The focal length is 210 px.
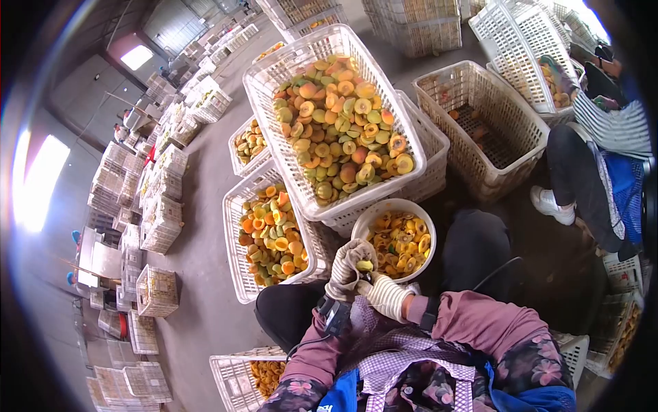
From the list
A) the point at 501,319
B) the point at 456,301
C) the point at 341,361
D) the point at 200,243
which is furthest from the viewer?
the point at 200,243

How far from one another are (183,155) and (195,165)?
46.3 centimetres

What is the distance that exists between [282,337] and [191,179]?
1.971 meters

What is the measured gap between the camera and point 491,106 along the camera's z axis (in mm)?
673

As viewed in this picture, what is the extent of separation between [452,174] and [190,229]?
6.173ft

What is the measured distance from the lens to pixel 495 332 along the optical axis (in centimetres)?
21.2

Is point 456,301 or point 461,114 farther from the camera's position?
point 461,114

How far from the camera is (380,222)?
0.692m

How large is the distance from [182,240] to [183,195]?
1.713 feet

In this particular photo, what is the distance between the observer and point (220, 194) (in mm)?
1343

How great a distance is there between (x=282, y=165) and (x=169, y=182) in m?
1.942

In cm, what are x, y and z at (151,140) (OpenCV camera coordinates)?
(-461.5, -174.8, 342.1)

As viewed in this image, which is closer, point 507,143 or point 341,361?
point 341,361

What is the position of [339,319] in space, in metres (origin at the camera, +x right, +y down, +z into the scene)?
(0.003, 0.199, 0.351)

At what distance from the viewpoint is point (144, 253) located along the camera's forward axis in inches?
74.70

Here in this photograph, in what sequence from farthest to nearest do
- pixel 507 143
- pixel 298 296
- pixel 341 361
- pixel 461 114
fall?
pixel 461 114, pixel 507 143, pixel 298 296, pixel 341 361

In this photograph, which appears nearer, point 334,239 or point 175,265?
point 334,239

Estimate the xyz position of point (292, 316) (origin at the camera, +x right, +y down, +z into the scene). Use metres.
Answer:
(-0.106, 0.244, 0.437)

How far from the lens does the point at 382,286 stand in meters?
0.360

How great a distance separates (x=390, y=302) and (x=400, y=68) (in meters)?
1.525

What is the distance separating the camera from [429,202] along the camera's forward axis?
3.713 feet

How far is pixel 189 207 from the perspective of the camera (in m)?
1.540

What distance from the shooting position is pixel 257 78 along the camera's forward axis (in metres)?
0.547
